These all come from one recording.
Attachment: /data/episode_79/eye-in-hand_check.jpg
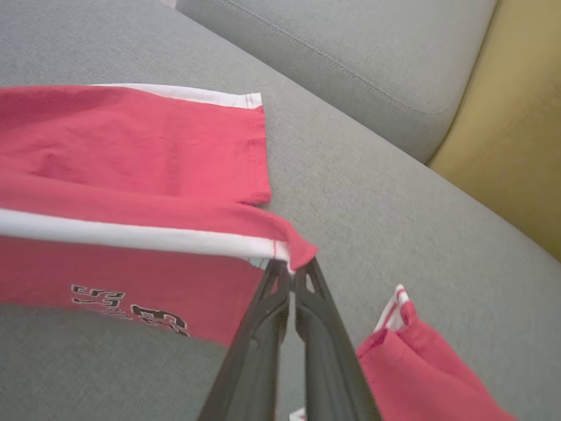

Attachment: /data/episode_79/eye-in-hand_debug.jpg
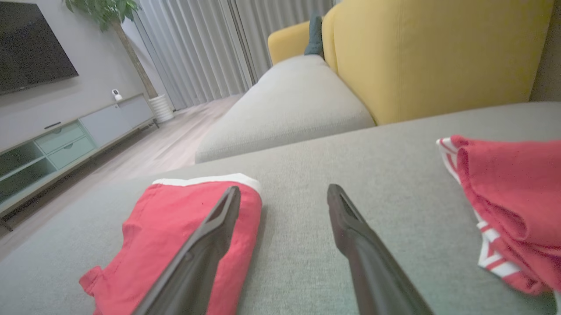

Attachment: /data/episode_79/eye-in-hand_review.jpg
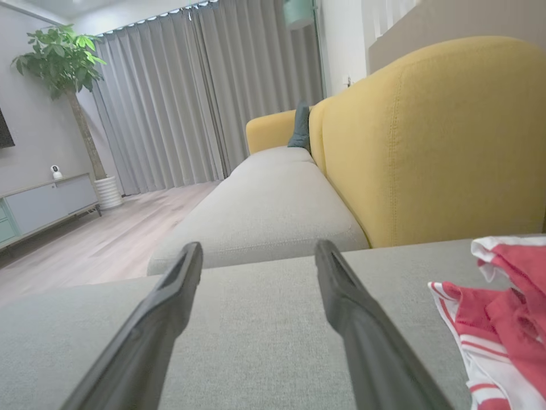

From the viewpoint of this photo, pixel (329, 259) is 9.7 centimetres away.
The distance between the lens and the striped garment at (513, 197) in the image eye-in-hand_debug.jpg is 15.8 centimetres.
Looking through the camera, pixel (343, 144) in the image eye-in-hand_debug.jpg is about 35.4 centimetres away.
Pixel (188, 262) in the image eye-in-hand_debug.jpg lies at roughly 6.6 centimetres from the camera.
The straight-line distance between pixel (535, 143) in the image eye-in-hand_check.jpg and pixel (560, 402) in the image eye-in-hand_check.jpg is 30.1 centimetres.
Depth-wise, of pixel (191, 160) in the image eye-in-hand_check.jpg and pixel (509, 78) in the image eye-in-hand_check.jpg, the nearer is pixel (191, 160) in the image eye-in-hand_check.jpg.
